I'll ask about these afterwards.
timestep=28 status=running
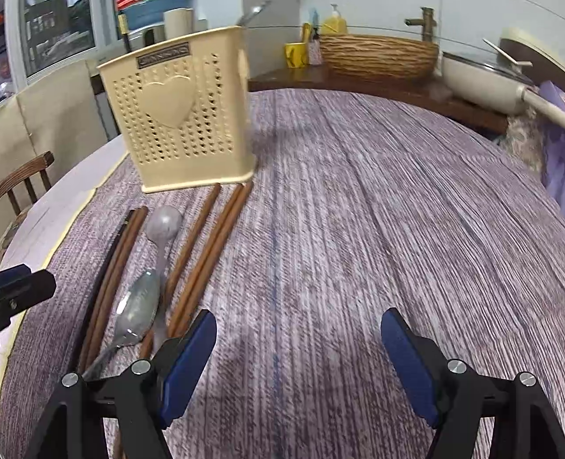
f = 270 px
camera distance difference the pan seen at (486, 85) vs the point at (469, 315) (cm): 29.6
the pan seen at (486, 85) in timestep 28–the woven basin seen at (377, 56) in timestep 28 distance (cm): 28.9
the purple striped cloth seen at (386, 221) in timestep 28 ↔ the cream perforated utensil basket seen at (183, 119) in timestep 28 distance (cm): 20.1
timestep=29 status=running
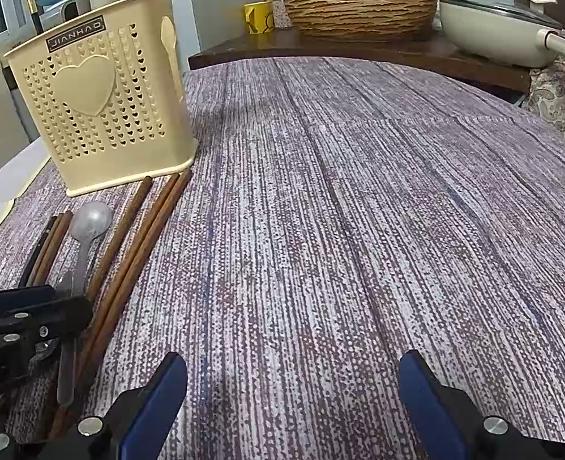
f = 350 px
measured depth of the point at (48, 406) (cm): 13.0
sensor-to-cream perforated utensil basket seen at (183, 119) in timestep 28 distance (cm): 22.5
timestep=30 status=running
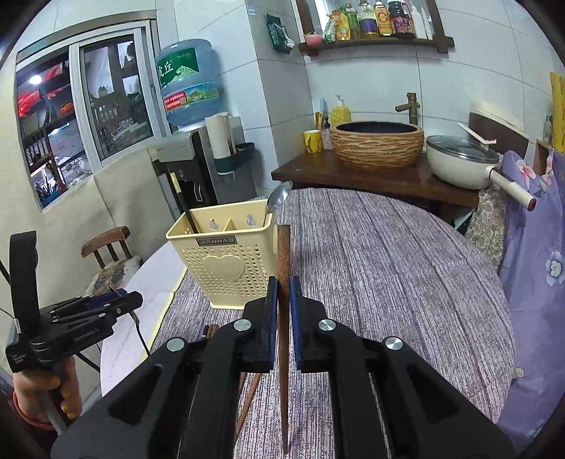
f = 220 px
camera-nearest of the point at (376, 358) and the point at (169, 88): point at (376, 358)
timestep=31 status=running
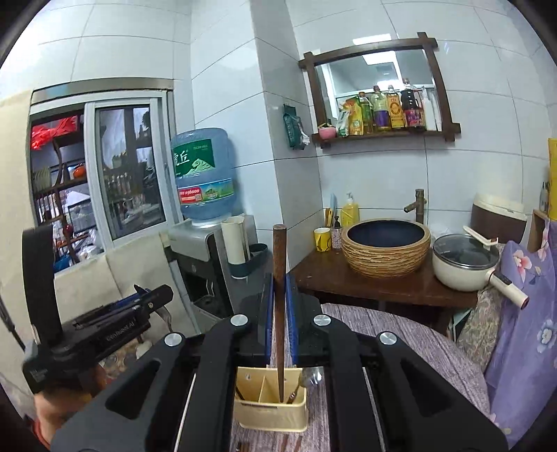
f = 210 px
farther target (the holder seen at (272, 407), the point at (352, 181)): point at (352, 181)
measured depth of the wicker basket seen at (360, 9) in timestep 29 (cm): 60.6
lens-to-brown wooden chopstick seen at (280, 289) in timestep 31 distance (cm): 11.9
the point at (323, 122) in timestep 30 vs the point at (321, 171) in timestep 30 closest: point at (321, 171) in timestep 30
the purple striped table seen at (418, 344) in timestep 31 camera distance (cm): 39.1
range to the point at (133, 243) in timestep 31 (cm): 80.4
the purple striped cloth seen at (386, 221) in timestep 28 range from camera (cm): 21.0
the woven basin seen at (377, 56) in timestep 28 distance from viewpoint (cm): 56.6
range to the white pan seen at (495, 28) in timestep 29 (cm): 47.9
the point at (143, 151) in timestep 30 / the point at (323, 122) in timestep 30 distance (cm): 90.4
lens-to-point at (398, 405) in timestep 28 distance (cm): 10.5
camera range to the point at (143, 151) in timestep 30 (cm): 82.6
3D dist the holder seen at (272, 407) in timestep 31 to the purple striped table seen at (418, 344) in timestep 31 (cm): 40.1
